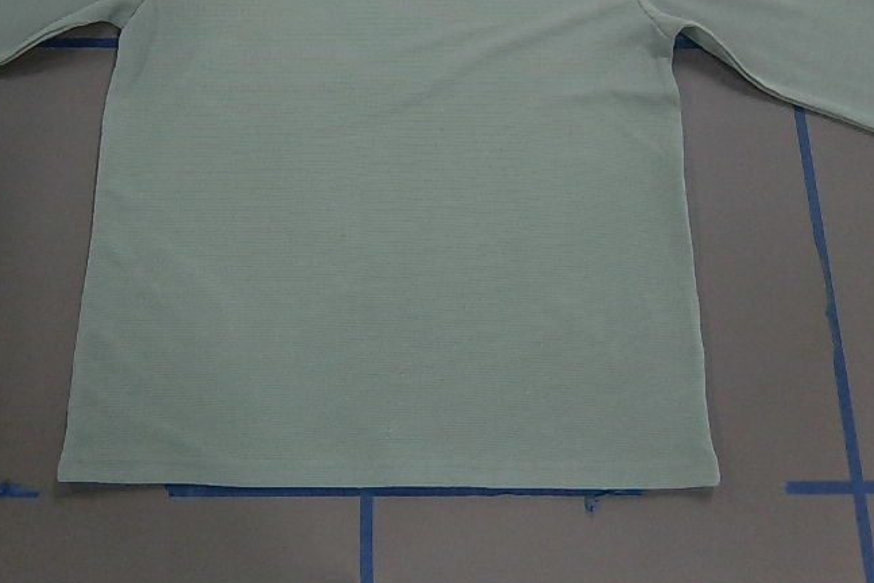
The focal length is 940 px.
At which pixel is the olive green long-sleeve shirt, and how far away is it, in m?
(389, 186), 0.850 m
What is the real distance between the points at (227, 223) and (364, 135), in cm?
14.7
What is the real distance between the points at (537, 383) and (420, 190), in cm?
19.5
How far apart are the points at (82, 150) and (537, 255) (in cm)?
42.0
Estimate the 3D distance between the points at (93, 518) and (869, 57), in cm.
80.1
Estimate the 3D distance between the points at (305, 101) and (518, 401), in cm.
32.7
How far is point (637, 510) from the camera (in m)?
0.758
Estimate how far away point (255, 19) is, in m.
0.903
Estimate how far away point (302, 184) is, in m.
0.847
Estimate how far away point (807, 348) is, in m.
0.797
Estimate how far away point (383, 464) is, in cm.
75.8
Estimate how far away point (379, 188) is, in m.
0.845
